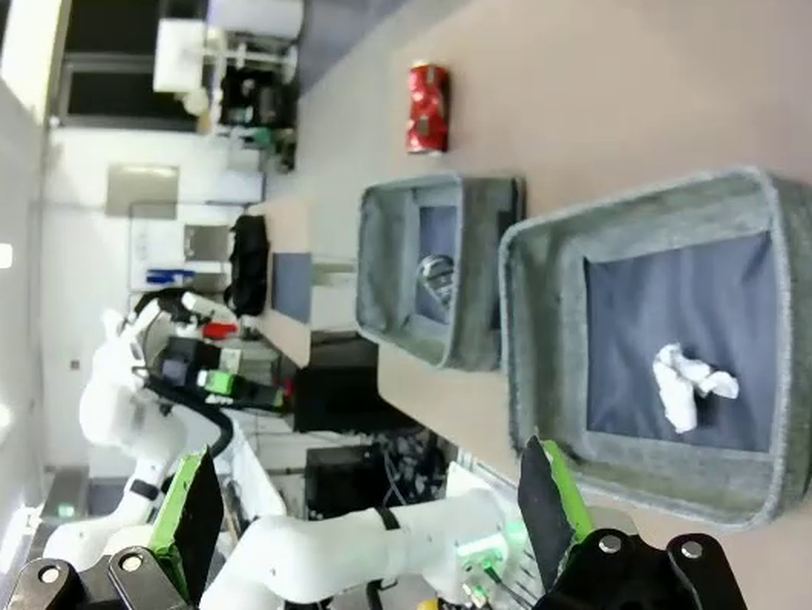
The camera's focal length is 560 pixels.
Which lies at the greater depth: the red can or the tissue?
A. the tissue
B. the red can
-> B
What's the actual width across the red can?
A. 56 mm
B. 103 mm
C. 347 mm
D. 189 mm
-> A
What's the straight distance from the red can at (428, 104) over to the tissue at (690, 383)?
A. 283 mm
B. 528 mm
-> B
